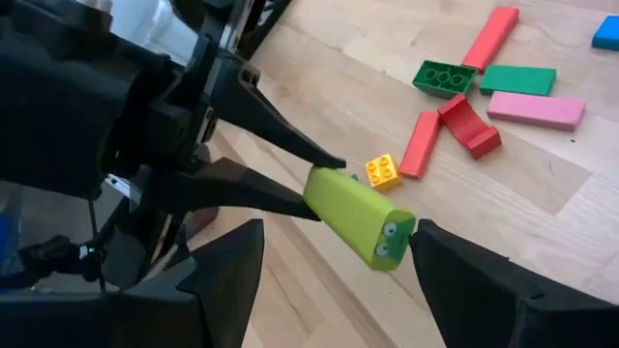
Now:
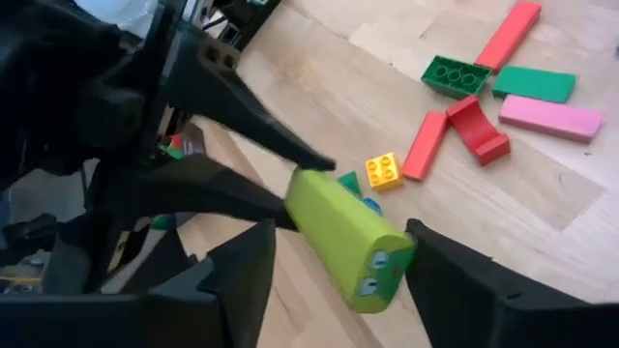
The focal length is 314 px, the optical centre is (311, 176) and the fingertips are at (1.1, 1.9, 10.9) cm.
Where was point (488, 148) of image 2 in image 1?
[479, 141]
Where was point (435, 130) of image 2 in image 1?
[429, 128]
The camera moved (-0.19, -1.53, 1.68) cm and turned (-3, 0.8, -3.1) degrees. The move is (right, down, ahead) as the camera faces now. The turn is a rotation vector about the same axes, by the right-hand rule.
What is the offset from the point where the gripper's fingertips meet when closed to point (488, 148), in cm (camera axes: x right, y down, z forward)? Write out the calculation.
In image 1: (479, 141)
Lens distortion: small
Without the rotation = (479, 141) rotated by (3, -0.8, 3.1) degrees = (477, 134)
Parallax in y = 134 - 148 = -14 px
Pixels from centre = 134 - 176 = -42 px
Depth = (focal length * move down - pixels from centre * move ahead) / parallax = (314 * (-1.53) - (-42) * 1.68) / (-14) = (-480.42 - (-70.56)) / (-14) = -409.86 / (-14) = 29.3 cm
Right of the camera = (x - centre x) * depth / focal length = (488 - 311) * 29.3 / 314 = 16.5 cm
Down from the camera = (y - centre y) * depth / focal length = (148 - 176) * 29.3 / 314 = -2.6 cm
From the fingertips = (right, down, depth) - fingertips = (16.5, -2.6, 29.3) - (1.1, 1.9, 10.9) = (15.4, -4.5, 18.4) cm
Between the fingers? no
